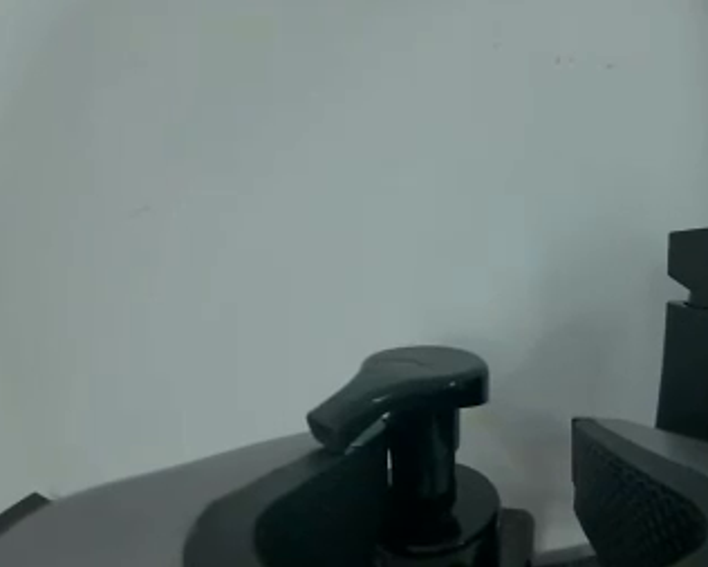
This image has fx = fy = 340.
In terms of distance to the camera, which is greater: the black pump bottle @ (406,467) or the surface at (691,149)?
The surface at (691,149)
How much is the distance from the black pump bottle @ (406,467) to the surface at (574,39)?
Approx. 19.8 cm
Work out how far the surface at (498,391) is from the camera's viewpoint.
Approx. 14.1 cm
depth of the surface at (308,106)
Approx. 14.8 cm
